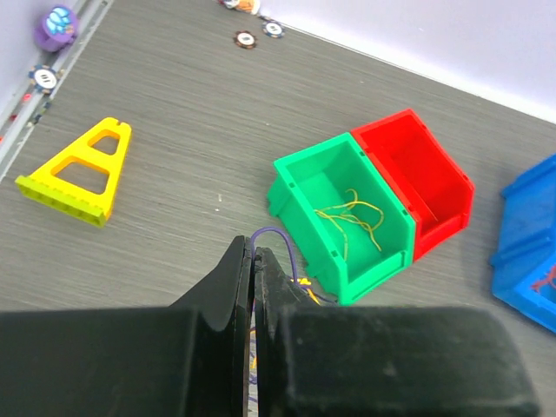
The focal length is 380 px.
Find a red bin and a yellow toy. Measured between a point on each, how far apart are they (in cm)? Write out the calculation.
Red bin: pixel (433, 187), depth ≈ 53.4 cm
Yellow toy: pixel (85, 204), depth ≈ 41.0 cm
Difference in the image plane ≈ 43.9 cm
Depth difference = 53.4 − 41.0 = 12.4 cm
Straight-line distance = √(difference in the image plane² + depth difference²) = √(43.9² + 12.4²) = 45.6 cm
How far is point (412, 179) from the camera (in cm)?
55.9
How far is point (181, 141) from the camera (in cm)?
50.3
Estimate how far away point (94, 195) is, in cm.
42.4
